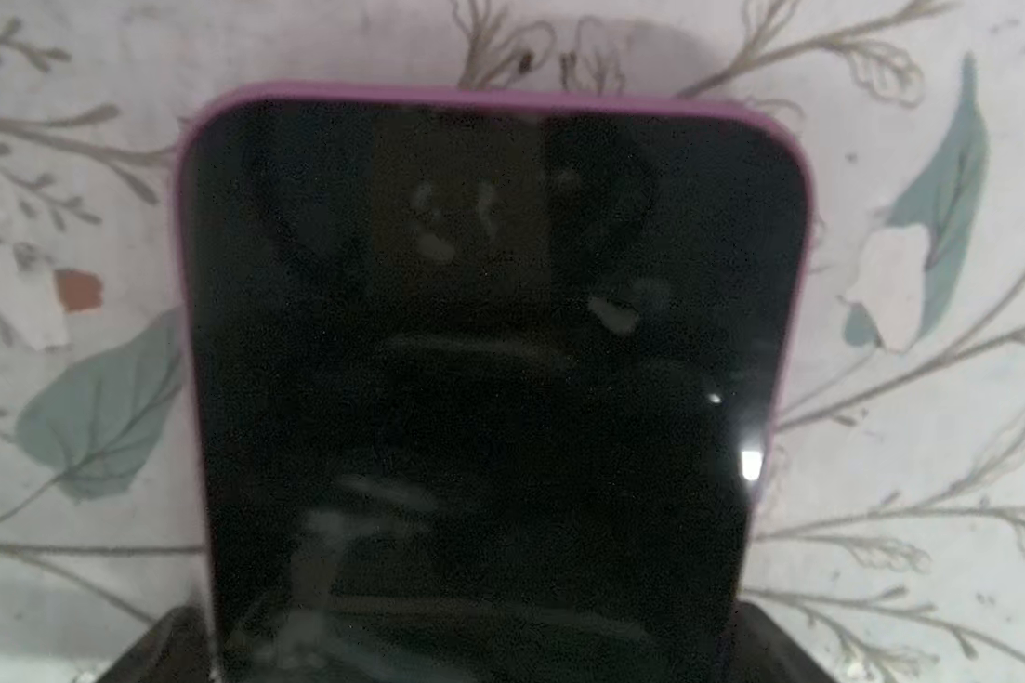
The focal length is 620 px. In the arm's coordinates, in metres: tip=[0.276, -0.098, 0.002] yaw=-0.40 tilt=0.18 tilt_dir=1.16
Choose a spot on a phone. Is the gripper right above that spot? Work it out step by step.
Phone: pixel (491, 406)
Where the gripper would land: (463, 642)
Error right in the picture ≈ 0.002 m
Error up in the picture ≈ 0.041 m
Picture right, in the arm's axes = (cos(yaw), sin(yaw)) = (cos(-0.40), sin(-0.40)) = (0.921, -0.389)
Picture up, in the arm's axes = (-sin(yaw), cos(yaw)) = (0.389, 0.921)
Move = error right × picture right + error up × picture up = 0.002 × (0.921, -0.389) + 0.041 × (0.389, 0.921) = (0.018, 0.037) m
Goal = tip + move = (0.276, -0.098) + (0.018, 0.037) = (0.294, -0.061) m
Length of the move = √(0.018² + 0.037²) = 0.041 m
Lined up (within 0.02 m)? 0.041 ≥ 0.02, so no
